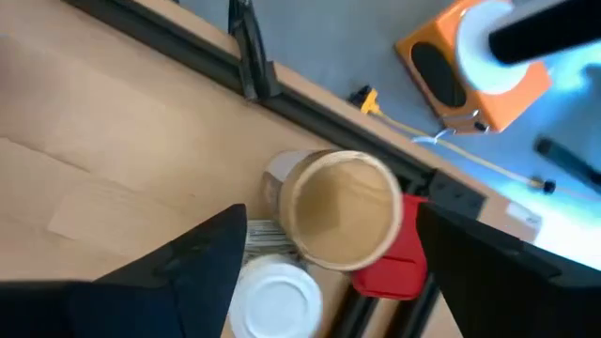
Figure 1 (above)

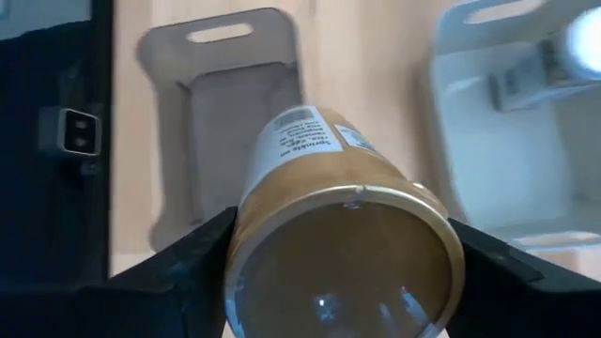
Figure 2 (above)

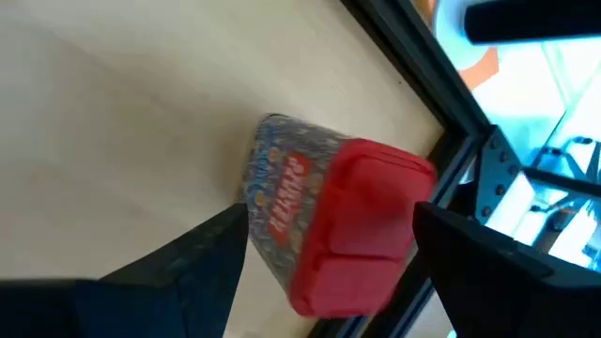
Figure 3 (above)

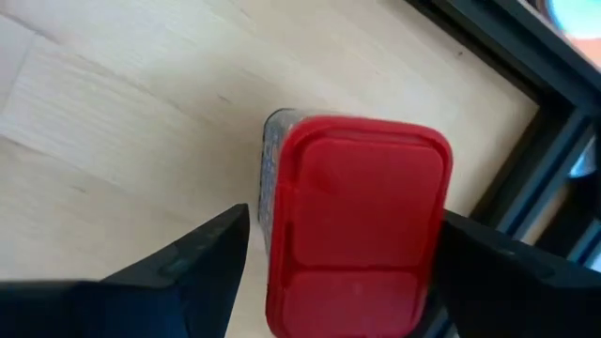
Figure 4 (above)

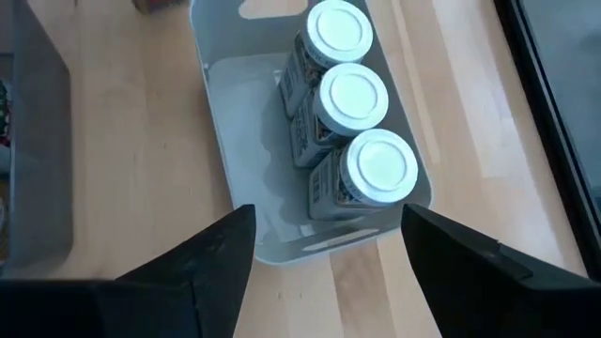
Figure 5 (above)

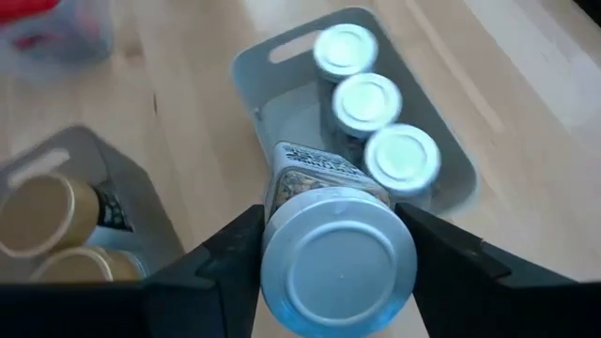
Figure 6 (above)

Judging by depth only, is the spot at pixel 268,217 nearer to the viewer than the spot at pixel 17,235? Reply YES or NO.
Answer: YES
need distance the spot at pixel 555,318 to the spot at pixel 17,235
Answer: Going straight from the spot at pixel 555,318 to the spot at pixel 17,235 covers 11 inches.
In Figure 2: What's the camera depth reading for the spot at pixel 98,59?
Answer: The camera's distance to the spot at pixel 98,59 comes out to 14 inches.
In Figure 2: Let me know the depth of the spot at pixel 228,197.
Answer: The image puts the spot at pixel 228,197 at a depth of 13 inches.
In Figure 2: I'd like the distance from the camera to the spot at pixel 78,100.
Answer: From the lens, the spot at pixel 78,100 is about 12 inches away.
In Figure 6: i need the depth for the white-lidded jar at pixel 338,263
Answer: The z-distance from the camera to the white-lidded jar at pixel 338,263 is 3 inches.
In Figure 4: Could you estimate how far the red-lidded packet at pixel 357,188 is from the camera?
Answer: The camera sees the red-lidded packet at pixel 357,188 at a depth of 3 inches.
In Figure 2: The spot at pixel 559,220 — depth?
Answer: Along the camera's viewing axis, the spot at pixel 559,220 is 11 inches out.
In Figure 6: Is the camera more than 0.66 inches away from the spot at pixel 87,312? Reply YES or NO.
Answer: YES
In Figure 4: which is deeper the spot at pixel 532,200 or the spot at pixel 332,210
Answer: Given the spot at pixel 532,200 and the spot at pixel 332,210, the farther one from the lens is the spot at pixel 532,200.
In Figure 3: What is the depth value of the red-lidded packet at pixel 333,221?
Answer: The depth of the red-lidded packet at pixel 333,221 is 4 inches.
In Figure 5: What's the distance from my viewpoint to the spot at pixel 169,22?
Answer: The spot at pixel 169,22 has a depth from the camera of 11 inches.
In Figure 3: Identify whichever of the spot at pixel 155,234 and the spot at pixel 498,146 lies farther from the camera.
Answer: Out of the spot at pixel 155,234 and the spot at pixel 498,146, the one further from the camera is the spot at pixel 498,146.
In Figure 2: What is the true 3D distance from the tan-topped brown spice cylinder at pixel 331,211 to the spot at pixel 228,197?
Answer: The Euclidean distance from the tan-topped brown spice cylinder at pixel 331,211 to the spot at pixel 228,197 measures 11 inches.
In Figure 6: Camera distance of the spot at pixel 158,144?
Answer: The estimated depth of the spot at pixel 158,144 from the camera is 14 inches.
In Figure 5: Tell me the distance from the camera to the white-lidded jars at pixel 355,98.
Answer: Looking through the camera, the white-lidded jars at pixel 355,98 are about 7 inches away.
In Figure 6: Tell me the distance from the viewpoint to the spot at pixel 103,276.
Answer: In camera coordinates, the spot at pixel 103,276 has a depth of 7 inches.
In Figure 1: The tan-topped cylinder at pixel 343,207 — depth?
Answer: The image puts the tan-topped cylinder at pixel 343,207 at a depth of 6 inches.
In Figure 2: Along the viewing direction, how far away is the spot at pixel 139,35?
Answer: The distance from the camera to the spot at pixel 139,35 is 14 inches.
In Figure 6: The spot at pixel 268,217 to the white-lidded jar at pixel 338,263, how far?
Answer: As the crow flies, the spot at pixel 268,217 to the white-lidded jar at pixel 338,263 is 1 inch.
